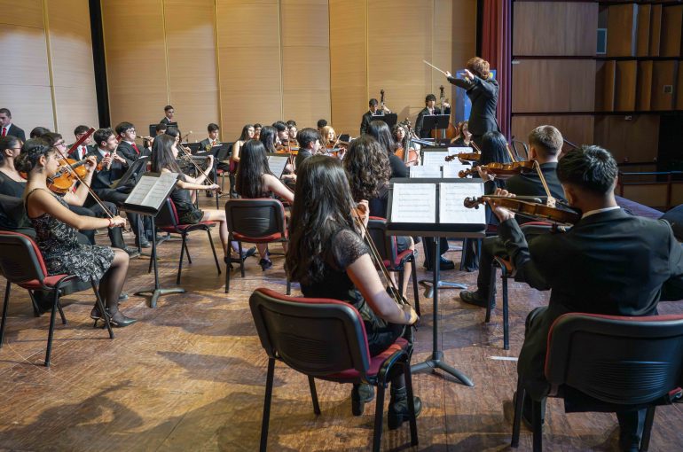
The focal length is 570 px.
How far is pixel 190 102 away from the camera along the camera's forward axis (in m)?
11.6

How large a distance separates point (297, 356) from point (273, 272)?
3.06m

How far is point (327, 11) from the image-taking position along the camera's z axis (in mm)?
11406

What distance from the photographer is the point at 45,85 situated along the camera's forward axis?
31.3 ft

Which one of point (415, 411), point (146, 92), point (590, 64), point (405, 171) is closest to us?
point (415, 411)

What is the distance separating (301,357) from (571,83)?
27.5 feet

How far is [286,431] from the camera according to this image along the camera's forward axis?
8.25ft

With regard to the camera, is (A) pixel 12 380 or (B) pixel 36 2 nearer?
(A) pixel 12 380

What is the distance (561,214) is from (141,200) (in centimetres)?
307

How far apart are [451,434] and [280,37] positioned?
10.3 meters

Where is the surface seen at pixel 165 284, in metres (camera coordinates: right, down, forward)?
(-1.47, 0.48, 4.77)

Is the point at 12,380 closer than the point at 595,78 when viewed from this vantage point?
Yes

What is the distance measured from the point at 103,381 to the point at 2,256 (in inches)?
37.8

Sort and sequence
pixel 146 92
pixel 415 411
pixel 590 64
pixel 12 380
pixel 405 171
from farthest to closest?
pixel 146 92
pixel 590 64
pixel 405 171
pixel 12 380
pixel 415 411

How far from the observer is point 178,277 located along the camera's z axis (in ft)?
15.5

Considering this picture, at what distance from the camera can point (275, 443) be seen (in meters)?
2.42

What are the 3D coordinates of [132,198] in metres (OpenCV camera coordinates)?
(-1.52, -0.20, 4.18)

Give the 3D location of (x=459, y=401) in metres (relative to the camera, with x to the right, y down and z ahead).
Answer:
(0.56, 0.84, 2.73)

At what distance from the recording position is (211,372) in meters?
3.11

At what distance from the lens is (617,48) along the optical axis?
9398 mm

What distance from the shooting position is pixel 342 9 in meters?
11.2

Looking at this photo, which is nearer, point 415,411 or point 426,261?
point 415,411

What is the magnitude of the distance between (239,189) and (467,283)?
1.98 meters
